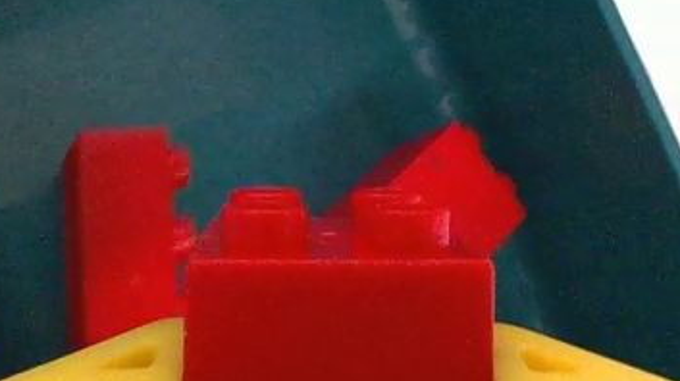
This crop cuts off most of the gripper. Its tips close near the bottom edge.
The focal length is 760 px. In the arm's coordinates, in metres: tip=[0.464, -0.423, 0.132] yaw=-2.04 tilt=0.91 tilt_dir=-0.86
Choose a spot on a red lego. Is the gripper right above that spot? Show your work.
Red lego: at (338, 380)
Where the gripper would land: (336, 363)
Gap right in the picture ≈ -0.010 m
Gap up in the picture ≈ -0.002 m
Picture right, in the arm's axes = (cos(yaw), sin(yaw)) = (cos(-2.04), sin(-2.04)) = (-0.452, -0.892)
Picture up, in the arm's axes = (-sin(yaw), cos(yaw)) = (0.892, -0.452)
Move = gap right × picture right + gap up × picture up = -0.010 × (-0.452, -0.892) + (-0.002) × (0.892, -0.452) = (0.003, 0.010) m
Goal = tip + move = (0.464, -0.423) + (0.003, 0.010) = (0.467, -0.413) m
Length of the move = √(0.003² + 0.010²) = 0.010 m
Lined up (within 0.02 m)? 0.010 < 0.02, so yes
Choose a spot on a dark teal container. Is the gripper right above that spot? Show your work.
Dark teal container: at (575, 62)
Where the gripper would land: (336, 363)
Gap right in the picture ≈ 0.094 m
Gap up in the picture ≈ 0.077 m
Picture right, in the arm's axes = (cos(yaw), sin(yaw)) = (cos(-2.04), sin(-2.04)) = (-0.452, -0.892)
Picture up, in the arm's axes = (-sin(yaw), cos(yaw)) = (0.892, -0.452)
Move = gap right × picture right + gap up × picture up = 0.094 × (-0.452, -0.892) + 0.077 × (0.892, -0.452) = (0.026, -0.119) m
Goal = tip + move = (0.464, -0.423) + (0.026, -0.119) = (0.490, -0.542) m
Length of the move = √(0.026² + (-0.119)²) = 0.122 m
Lined up (within 0.02 m)? 0.122 ≥ 0.02, so no
